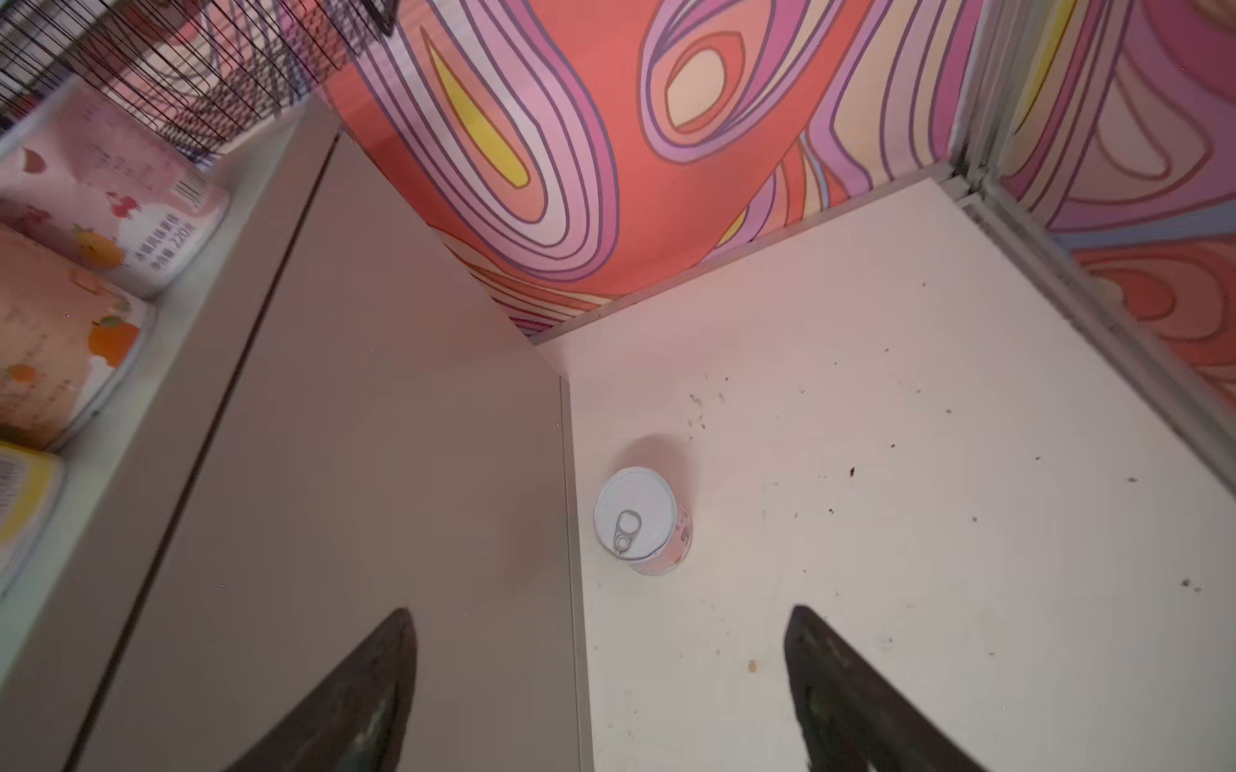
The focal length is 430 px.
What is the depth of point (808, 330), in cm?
44.3
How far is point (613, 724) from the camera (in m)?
0.353
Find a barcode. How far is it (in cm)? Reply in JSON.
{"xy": [190, 186], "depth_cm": 21.0}
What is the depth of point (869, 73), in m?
0.416
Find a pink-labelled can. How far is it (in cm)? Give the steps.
Location: (641, 521)
Endpoints: (612, 554), (673, 493)
Apparent size = √((673 − 612)² + (554 − 493)²) = 86 px
Real size ≈ 6.9 cm
Distance from the camera = focal length × real size / apparent size = 430 × 6.9 / 86 = 34.5 cm
